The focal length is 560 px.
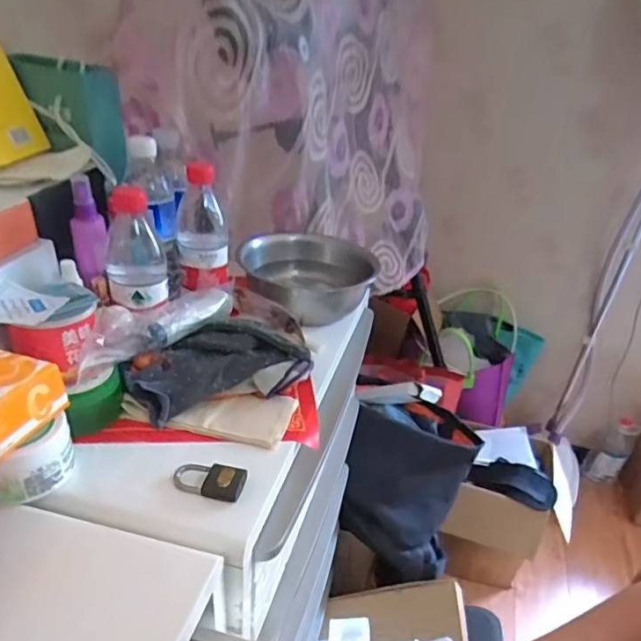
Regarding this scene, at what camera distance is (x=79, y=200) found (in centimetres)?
62.3

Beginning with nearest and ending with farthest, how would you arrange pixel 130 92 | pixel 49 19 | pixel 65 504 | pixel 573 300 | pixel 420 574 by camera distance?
pixel 65 504
pixel 130 92
pixel 49 19
pixel 420 574
pixel 573 300

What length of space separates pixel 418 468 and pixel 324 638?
1.367ft

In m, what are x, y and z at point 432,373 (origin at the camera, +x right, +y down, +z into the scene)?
(0.310, 0.155, 1.549)

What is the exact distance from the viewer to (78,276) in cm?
60.9

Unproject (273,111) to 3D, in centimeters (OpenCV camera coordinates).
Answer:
(-6.0, -25.7, 80.0)

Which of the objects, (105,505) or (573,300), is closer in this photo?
(105,505)

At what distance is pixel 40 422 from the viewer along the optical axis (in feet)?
1.554

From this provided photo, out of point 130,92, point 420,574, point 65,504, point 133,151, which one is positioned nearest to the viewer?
point 65,504

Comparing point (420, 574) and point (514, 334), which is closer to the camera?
point (420, 574)

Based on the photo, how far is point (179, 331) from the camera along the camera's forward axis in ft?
2.068

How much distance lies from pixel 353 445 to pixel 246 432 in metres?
0.572

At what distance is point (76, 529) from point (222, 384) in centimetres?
20.7

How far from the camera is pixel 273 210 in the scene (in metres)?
0.901

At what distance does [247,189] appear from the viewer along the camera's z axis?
85.5 cm

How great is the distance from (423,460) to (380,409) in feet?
0.650

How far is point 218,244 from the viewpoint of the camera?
75.4 centimetres

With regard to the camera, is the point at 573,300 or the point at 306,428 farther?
the point at 573,300

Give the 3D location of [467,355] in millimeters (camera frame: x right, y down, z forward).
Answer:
(428, 113, 1635)

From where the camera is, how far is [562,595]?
1522mm

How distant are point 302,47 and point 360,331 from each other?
0.400 m

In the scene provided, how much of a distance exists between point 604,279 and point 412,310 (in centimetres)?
52.7

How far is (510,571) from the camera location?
4.984ft
